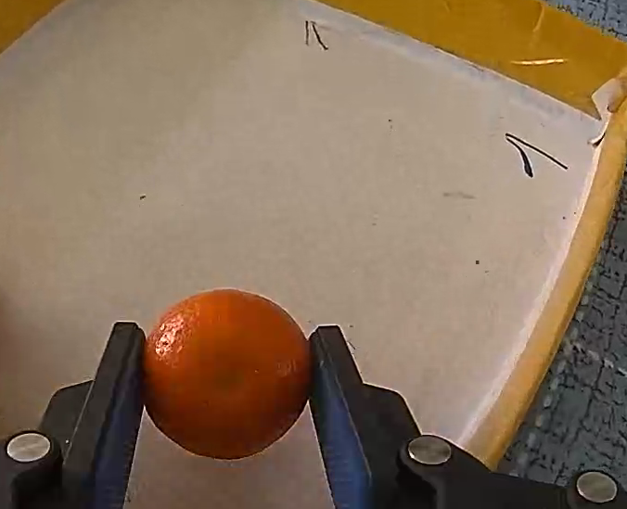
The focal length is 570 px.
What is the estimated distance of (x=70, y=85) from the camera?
0.19 meters

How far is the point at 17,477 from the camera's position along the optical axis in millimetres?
66

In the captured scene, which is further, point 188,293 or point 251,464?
point 188,293

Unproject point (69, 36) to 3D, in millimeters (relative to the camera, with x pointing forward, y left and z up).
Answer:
(205, 98, 89)

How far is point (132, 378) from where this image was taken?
3.84 inches

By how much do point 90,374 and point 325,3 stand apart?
15.5 cm

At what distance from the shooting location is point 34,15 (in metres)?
0.21

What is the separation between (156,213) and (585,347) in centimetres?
13.3

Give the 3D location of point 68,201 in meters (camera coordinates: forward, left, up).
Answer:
(0.171, 0.079, 0.016)

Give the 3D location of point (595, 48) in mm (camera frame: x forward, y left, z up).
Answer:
(152, -89, 59)

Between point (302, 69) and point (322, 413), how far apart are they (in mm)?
133

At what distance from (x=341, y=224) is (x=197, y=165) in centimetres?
5.1

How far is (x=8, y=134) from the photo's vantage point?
0.603ft

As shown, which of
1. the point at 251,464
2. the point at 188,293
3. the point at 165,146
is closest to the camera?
the point at 251,464

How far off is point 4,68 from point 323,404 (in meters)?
0.19

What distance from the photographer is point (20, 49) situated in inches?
7.95

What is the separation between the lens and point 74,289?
0.16m

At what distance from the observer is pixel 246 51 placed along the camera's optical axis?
201mm

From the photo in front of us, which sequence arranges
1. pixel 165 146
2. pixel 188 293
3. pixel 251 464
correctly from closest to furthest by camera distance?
pixel 251 464 < pixel 188 293 < pixel 165 146

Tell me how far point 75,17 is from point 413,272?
0.566ft

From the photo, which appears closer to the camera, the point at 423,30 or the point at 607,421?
the point at 607,421

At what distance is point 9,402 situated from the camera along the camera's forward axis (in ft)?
0.46

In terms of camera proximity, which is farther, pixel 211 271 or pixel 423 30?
pixel 423 30
